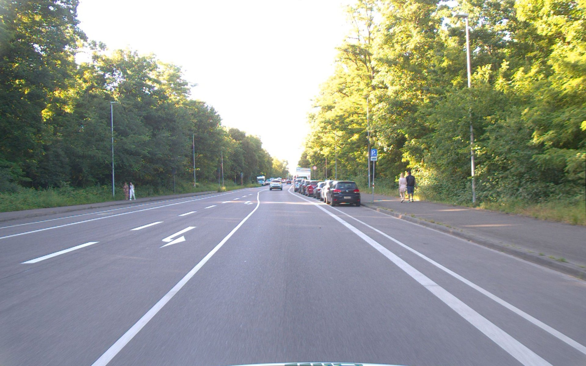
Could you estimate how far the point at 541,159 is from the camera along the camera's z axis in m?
16.2

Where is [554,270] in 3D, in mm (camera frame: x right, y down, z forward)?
(4584, 1533, 8797)

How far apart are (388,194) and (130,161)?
982 inches

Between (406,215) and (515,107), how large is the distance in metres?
6.01

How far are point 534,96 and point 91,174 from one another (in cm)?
3716

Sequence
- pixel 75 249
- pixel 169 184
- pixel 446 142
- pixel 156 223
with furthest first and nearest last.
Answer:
pixel 169 184
pixel 446 142
pixel 156 223
pixel 75 249

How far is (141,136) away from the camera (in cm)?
4509

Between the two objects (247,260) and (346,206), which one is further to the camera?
(346,206)

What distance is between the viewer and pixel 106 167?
46.4m

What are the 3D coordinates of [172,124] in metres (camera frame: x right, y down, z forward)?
(-14.56, -6.12, 57.09)

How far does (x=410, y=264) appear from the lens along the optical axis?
30.2 feet

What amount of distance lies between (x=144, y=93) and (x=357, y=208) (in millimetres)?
37805

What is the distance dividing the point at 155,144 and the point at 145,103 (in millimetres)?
5985

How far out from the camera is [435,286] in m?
7.23

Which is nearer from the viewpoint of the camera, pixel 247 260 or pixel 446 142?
pixel 247 260

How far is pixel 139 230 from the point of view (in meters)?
15.0

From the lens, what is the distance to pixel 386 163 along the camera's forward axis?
138 ft

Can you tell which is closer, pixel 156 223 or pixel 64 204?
pixel 156 223

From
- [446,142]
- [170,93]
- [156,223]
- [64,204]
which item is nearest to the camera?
[156,223]

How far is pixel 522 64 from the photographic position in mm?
26180

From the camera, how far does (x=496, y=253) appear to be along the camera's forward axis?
10632 millimetres

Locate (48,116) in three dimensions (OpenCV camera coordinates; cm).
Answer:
(-1993, -484, 3941)

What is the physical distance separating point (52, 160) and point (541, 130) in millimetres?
36354
